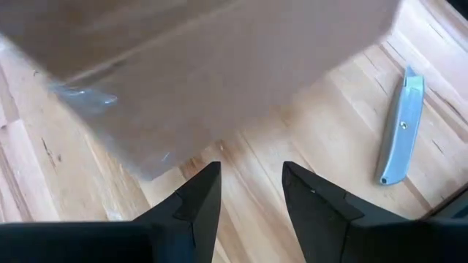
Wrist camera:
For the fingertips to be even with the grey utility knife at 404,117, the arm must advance 16.9 cm.
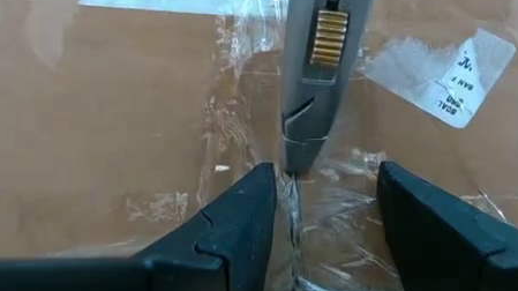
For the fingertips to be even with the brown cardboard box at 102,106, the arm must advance 3.9 cm.
